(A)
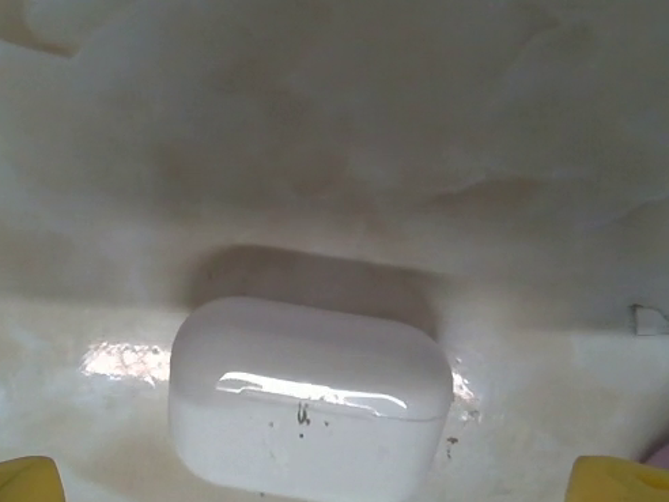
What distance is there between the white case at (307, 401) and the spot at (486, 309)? 5 centimetres
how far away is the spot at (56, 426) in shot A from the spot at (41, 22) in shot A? 10 centimetres
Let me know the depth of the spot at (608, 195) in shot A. 11 centimetres
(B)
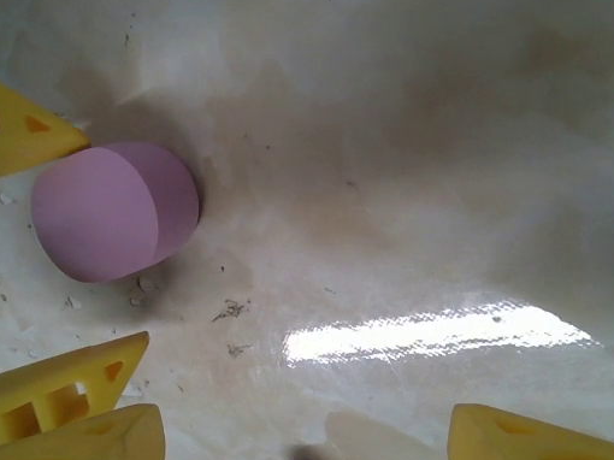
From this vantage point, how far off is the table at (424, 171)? 12 centimetres
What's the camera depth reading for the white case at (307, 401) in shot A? 11 centimetres
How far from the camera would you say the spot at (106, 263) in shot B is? 15 centimetres
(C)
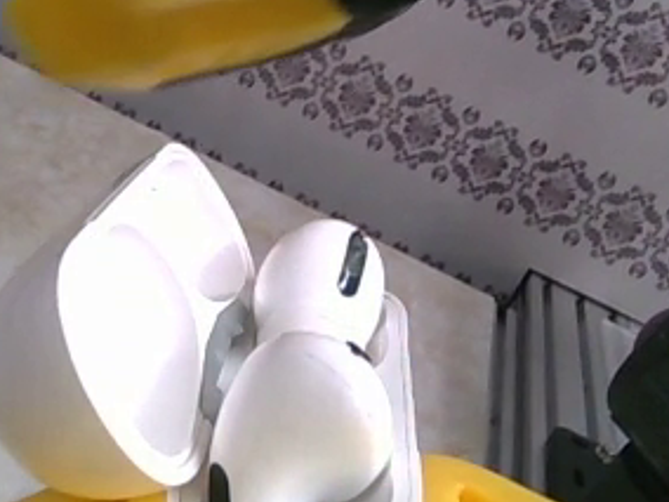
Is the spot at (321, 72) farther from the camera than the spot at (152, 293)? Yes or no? yes
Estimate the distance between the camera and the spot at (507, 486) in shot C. 8 centimetres
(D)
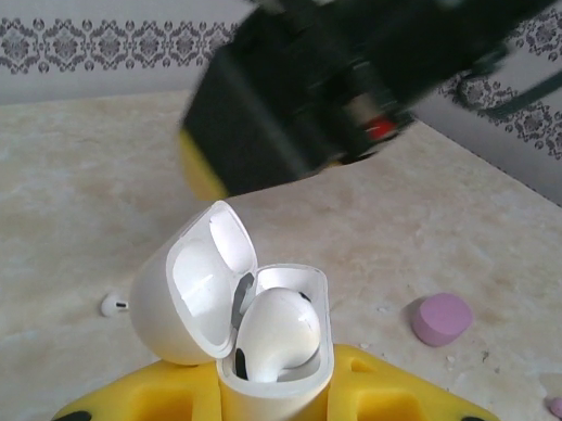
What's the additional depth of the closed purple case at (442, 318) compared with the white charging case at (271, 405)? 32 centimetres
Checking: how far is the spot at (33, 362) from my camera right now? 30 centimetres
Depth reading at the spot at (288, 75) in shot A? 11 centimetres
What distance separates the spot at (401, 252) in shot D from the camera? 49 centimetres
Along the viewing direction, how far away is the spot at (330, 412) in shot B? 16 centimetres
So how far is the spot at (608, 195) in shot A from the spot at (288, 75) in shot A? 7 centimetres
